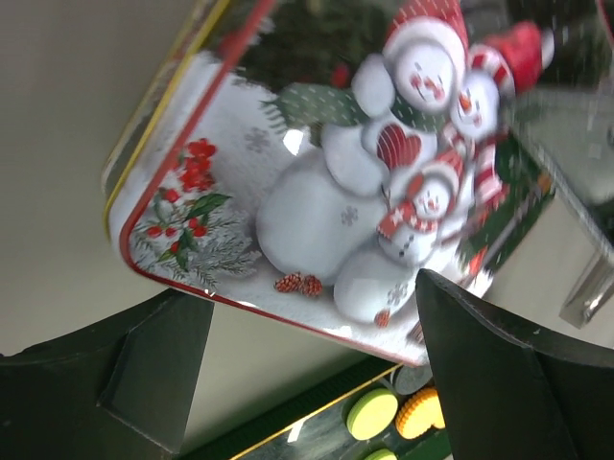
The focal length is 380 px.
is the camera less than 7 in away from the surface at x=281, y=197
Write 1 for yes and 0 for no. 1
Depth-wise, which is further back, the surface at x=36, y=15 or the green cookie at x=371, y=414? green cookie at x=371, y=414
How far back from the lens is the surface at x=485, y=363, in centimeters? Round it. 9
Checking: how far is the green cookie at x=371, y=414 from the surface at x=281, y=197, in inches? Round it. 9
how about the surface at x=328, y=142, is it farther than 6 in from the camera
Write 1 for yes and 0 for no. 0
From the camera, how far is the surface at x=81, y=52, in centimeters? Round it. 12
